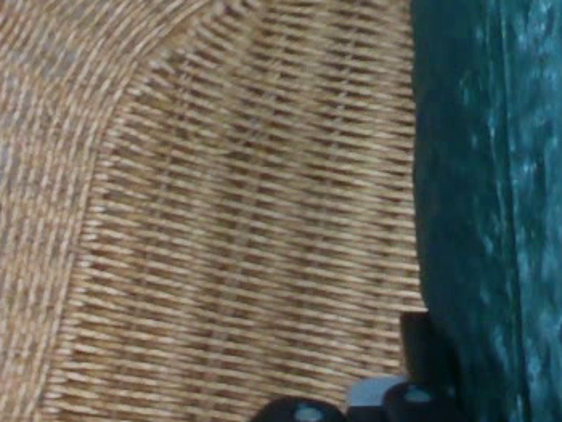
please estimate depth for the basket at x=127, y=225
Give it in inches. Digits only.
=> 15
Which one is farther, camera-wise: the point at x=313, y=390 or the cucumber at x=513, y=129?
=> point at x=313, y=390
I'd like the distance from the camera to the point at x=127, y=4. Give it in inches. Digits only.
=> 14
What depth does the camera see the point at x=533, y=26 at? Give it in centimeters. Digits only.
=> 15
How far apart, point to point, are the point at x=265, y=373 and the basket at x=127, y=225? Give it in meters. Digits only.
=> 0.08
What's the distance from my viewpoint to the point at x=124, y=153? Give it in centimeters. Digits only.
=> 37
